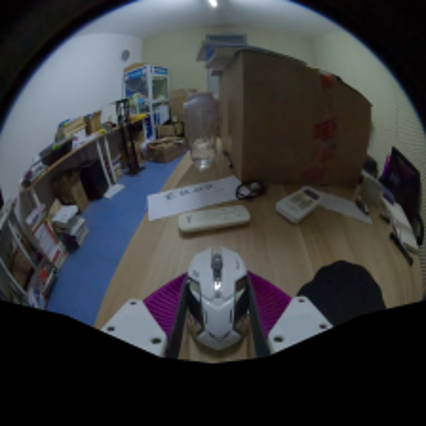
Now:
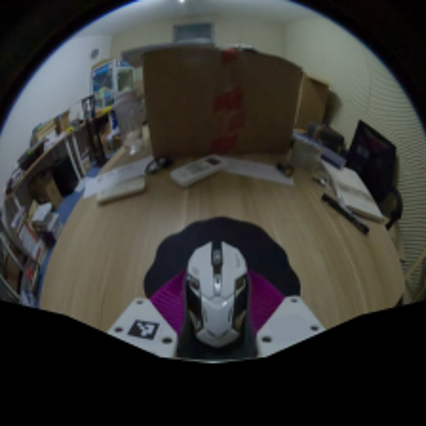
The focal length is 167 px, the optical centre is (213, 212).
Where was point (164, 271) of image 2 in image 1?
hidden
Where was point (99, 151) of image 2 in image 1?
[133, 158]
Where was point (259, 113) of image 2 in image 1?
[345, 147]
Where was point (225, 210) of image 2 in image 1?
[339, 252]
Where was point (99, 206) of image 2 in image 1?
[185, 236]
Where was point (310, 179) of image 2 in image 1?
[379, 217]
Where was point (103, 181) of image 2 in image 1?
[176, 200]
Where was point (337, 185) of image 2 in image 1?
[395, 222]
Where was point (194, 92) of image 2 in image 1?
[298, 113]
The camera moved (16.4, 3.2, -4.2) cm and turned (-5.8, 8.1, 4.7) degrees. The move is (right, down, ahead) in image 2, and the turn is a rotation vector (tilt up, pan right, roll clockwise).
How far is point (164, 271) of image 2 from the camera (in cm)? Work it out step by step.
Same point in image 1: hidden, so can't triangulate
Depth by eye ≈ 20.2 cm
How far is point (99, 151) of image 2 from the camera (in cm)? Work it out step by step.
Same point in image 1: (133, 158)
Lens distortion: too large to triangulate
Depth by eye ≈ 196.3 cm
